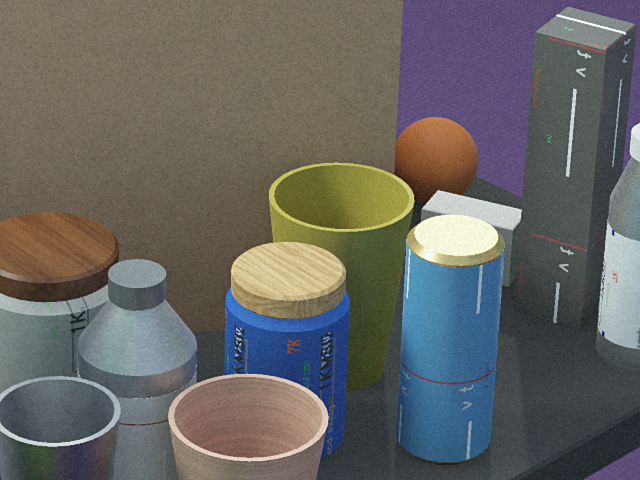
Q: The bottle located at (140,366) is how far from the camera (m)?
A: 1.37
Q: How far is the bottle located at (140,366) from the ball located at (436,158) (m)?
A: 0.40
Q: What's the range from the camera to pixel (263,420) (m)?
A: 1.41
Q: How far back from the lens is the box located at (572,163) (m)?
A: 1.57
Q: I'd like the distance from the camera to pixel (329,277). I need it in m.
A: 1.44
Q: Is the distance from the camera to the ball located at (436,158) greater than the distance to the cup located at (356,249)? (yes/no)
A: Yes
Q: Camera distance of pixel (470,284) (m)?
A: 1.42
